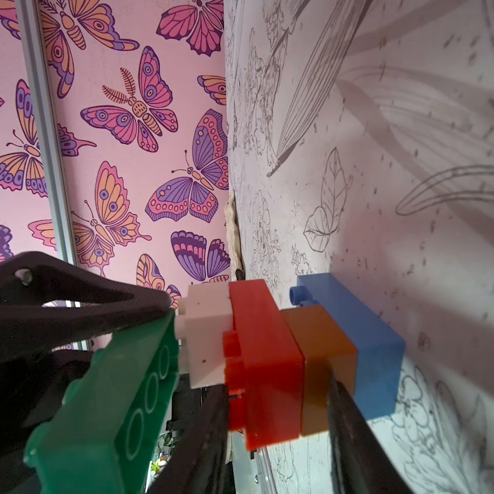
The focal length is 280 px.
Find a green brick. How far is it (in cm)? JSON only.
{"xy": [88, 451], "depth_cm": 7.1}
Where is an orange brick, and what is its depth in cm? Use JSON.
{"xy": [329, 352], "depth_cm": 9.6}
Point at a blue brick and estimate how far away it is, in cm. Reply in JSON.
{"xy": [379, 343], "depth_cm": 10.0}
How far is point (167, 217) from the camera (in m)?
0.718
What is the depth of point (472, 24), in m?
0.070
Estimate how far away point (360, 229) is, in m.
0.125
